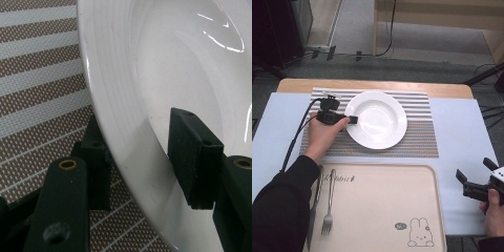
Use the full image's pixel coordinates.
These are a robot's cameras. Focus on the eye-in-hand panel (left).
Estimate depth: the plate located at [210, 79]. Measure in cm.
18.8
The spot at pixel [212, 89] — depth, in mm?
187
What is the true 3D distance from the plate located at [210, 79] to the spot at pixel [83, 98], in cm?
10.7
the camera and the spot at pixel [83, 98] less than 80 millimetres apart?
no
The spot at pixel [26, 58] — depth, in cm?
13.8
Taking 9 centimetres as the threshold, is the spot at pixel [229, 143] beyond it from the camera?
yes
